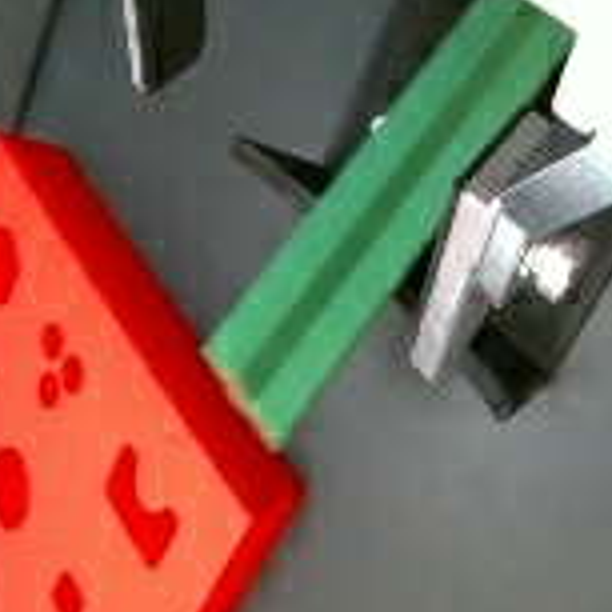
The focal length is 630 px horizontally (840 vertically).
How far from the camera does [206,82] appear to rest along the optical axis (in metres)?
0.33

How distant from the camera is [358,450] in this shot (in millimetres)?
293

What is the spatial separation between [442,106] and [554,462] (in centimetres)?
11.5

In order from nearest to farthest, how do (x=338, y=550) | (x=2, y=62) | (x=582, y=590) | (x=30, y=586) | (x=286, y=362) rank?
(x=286, y=362) < (x=582, y=590) < (x=338, y=550) < (x=30, y=586) < (x=2, y=62)

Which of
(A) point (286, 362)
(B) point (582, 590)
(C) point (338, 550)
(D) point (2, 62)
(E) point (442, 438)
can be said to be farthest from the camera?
(D) point (2, 62)

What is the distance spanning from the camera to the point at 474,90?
218 mm

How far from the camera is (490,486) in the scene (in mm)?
265

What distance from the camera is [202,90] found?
0.33 meters

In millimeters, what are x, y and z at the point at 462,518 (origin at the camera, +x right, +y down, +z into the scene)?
(65, 67, 271)

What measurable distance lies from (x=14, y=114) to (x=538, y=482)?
0.35m

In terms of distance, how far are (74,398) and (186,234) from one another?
8.9cm

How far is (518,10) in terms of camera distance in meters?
0.23

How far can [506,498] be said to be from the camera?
0.861ft

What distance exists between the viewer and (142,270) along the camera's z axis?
1.139 ft

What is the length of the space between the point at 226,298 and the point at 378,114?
4.20 inches

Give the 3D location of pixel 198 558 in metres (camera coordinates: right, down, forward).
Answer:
(-0.048, 0.084, 0.276)

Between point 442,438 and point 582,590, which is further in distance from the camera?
point 442,438

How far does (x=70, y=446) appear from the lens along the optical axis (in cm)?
31.5

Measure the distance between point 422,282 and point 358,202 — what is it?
0.120 ft

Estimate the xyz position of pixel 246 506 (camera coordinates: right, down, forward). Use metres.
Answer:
(-0.026, 0.064, 0.266)

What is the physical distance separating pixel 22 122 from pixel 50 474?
0.19 meters

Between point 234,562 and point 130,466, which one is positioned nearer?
point 234,562
